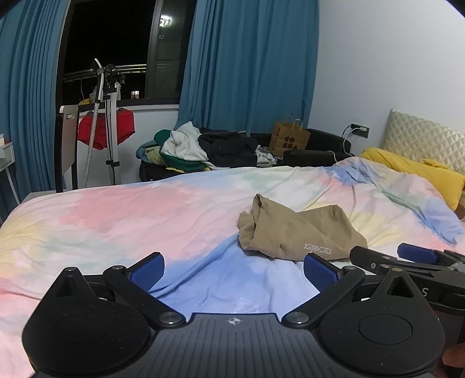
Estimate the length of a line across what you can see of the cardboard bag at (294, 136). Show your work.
Actual span ~ 36.6 cm
Endpoints: (270, 139), (310, 135)
Apparent span = sqrt((310 - 270)**2 + (139 - 135)**2) = 40 px
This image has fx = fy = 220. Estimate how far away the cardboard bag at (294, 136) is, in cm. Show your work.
Depth = focal length * actual span / apparent span = 220 * 36.6 / 40 = 201.3 cm
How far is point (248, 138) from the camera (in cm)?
155.8
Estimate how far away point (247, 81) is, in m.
1.74
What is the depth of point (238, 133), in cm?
143.4
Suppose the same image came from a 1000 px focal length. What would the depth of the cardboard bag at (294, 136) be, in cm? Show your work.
Depth = focal length * actual span / apparent span = 1000 * 36.6 / 40 = 915.0 cm
